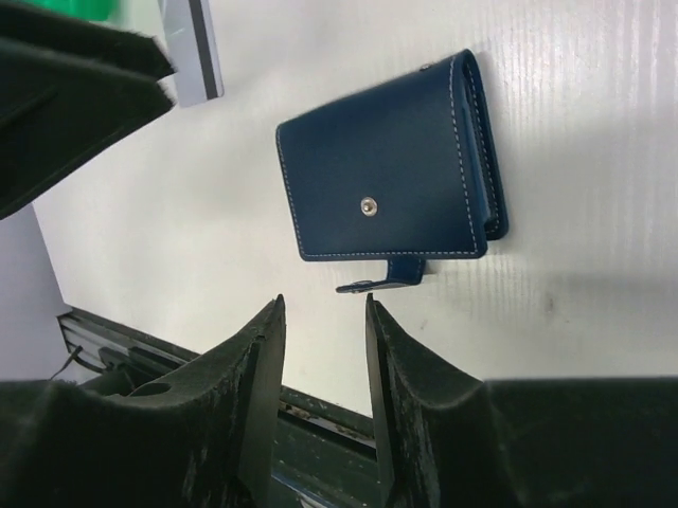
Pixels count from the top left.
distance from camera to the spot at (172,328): 405 millimetres
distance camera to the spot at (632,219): 139 millimetres
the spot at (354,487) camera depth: 279 millimetres
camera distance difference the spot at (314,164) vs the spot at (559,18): 59 millimetres
